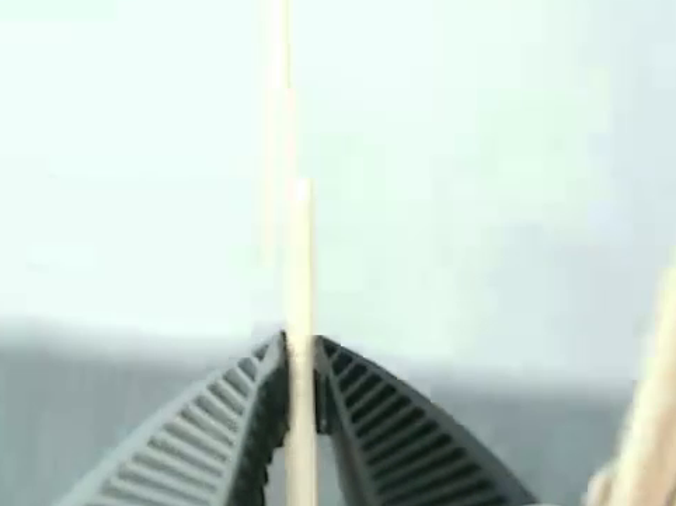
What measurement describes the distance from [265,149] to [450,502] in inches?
11.72

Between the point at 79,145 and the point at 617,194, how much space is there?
32.1 cm

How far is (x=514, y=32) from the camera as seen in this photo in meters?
0.34

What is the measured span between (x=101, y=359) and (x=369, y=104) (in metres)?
0.23

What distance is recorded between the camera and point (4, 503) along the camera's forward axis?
0.31 metres

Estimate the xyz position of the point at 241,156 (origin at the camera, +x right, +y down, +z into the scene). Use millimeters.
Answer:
(-55, -55, 364)

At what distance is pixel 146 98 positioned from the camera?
1.126 feet

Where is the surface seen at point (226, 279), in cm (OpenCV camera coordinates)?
(-7.1, 1.7, 40.7)

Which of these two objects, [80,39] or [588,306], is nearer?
[80,39]

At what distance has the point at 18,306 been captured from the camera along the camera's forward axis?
406 millimetres

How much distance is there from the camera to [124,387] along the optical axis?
390mm

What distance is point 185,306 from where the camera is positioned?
41.5 cm

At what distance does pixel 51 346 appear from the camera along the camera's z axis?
1.325 ft

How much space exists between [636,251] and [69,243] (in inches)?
14.20

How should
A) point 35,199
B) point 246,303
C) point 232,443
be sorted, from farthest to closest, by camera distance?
point 246,303, point 35,199, point 232,443

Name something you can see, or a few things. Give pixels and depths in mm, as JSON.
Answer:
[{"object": "single wooden chopstick", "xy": [282, 121], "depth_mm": 354}]

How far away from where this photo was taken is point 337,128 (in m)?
0.36

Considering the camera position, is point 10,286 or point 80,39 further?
point 10,286
